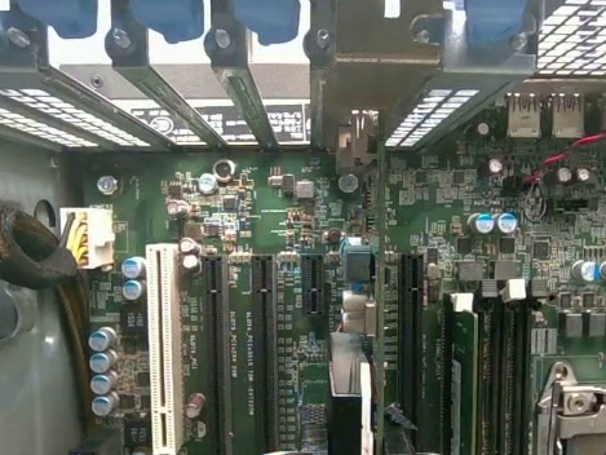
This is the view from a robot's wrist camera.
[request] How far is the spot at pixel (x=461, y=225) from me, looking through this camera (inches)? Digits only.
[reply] 8.5
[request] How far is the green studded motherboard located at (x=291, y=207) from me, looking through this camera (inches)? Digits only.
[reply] 8.5
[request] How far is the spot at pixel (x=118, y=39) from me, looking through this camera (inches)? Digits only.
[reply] 4.2
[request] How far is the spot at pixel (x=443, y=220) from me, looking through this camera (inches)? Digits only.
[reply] 8.5
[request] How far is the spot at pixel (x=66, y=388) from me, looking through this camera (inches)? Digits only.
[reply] 8.2
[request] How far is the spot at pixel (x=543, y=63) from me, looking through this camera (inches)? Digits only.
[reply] 6.6
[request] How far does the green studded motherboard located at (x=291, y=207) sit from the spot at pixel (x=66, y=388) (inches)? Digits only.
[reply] 4.7
